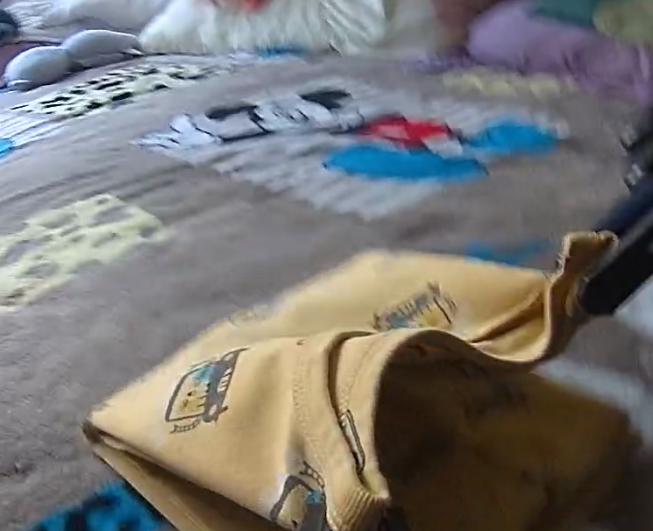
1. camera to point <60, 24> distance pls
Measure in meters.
Depth: 1.288 m.
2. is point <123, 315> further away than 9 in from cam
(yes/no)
Yes.
